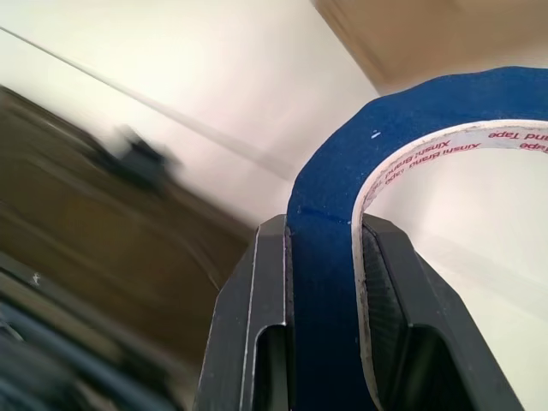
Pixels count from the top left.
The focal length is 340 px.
Comparing point column 89, row 143 with point column 61, row 252, the object at greater depth is point column 89, row 143.
Relative to the camera, point column 325, row 300 sits at a depth of 0.073 m.
The distance between the lens and point column 378, row 397 is 0.064 m.
The Euclidean distance from point column 89, row 143 to point column 325, row 300 measures 0.185 m.
